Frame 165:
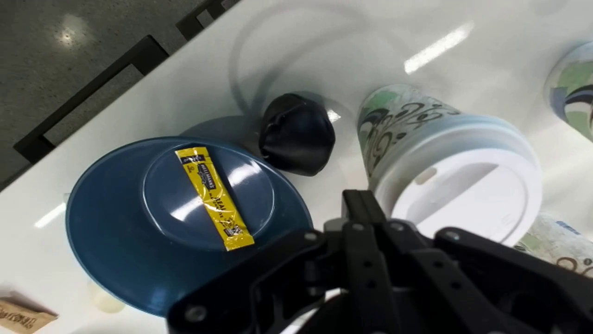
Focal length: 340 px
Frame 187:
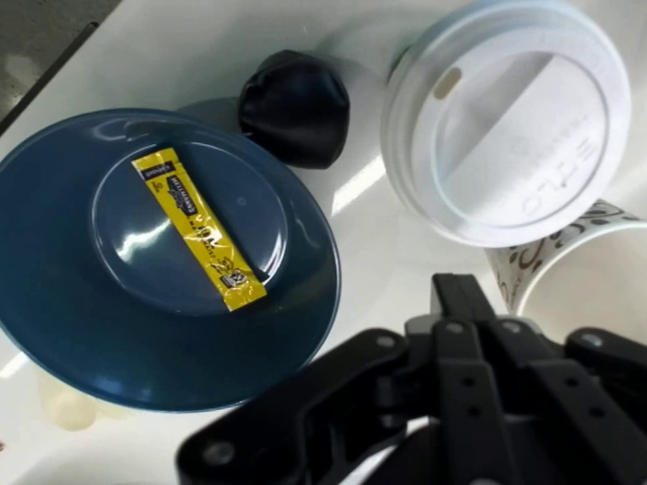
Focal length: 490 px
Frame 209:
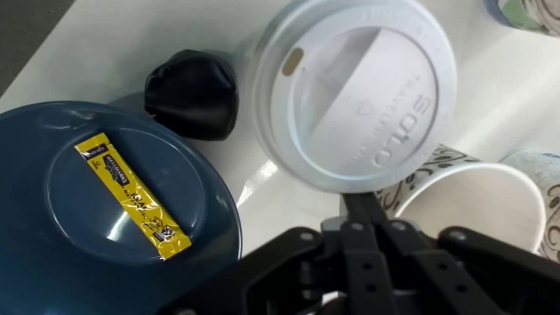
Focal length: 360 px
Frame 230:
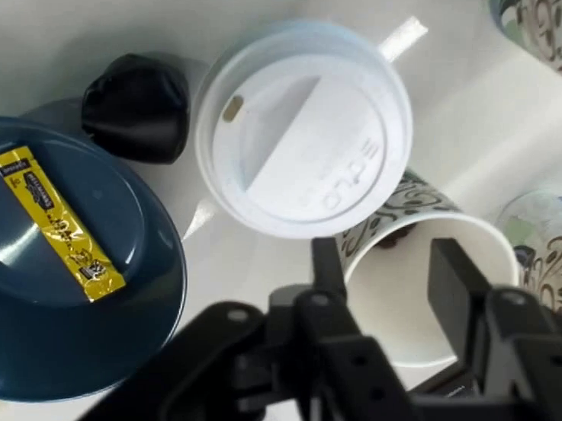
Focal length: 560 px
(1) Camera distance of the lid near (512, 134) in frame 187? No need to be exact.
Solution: About 16 centimeters
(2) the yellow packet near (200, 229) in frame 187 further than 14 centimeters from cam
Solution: Yes
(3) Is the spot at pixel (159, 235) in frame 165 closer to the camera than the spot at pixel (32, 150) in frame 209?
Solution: No
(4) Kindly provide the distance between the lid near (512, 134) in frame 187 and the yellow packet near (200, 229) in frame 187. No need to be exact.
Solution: About 19 centimeters
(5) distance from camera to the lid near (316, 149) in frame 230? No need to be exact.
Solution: About 22 centimeters
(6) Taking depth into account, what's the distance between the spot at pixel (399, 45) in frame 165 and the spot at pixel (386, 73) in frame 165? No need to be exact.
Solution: About 2 centimeters
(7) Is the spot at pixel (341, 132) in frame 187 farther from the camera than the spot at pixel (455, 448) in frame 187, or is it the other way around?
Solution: The spot at pixel (341, 132) in frame 187
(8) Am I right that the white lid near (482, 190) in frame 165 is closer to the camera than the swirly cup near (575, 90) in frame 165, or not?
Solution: Yes
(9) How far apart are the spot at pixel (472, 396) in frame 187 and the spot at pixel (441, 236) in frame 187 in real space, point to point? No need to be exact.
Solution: About 23 centimeters
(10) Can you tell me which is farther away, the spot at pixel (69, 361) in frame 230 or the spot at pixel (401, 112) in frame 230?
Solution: The spot at pixel (69, 361) in frame 230
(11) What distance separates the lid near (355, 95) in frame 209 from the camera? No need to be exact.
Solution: About 14 centimeters
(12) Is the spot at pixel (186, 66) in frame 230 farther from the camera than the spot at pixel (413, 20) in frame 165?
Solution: Yes
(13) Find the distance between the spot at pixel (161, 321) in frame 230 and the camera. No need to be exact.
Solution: About 33 centimeters
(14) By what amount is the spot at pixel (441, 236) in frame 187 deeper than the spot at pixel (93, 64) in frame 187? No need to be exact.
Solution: About 5 centimeters
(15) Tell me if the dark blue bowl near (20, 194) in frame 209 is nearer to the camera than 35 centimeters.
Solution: Yes
